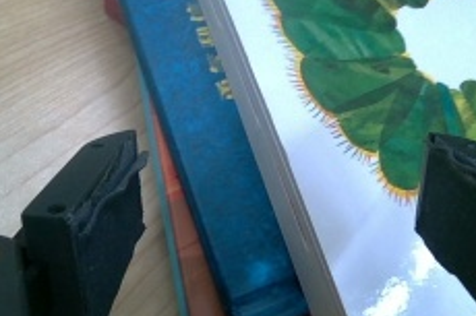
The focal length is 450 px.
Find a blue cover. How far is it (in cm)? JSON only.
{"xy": [236, 226], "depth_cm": 12.2}
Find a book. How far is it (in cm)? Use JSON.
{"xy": [379, 50], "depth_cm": 13.7}
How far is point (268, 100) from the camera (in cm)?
10.9
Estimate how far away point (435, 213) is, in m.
0.086
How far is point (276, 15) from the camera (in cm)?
12.6
